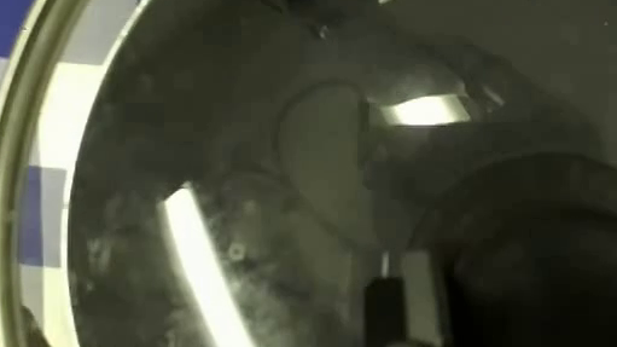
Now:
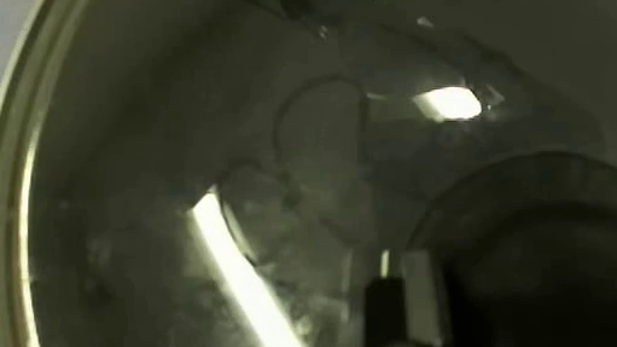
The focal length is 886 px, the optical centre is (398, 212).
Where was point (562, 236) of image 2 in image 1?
moved
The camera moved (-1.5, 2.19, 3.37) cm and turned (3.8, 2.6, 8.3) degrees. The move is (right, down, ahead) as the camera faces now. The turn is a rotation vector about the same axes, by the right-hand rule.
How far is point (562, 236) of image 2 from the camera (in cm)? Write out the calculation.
Same point in image 1: it moved, so can't triangulate
Depth ≈ 15.2 cm
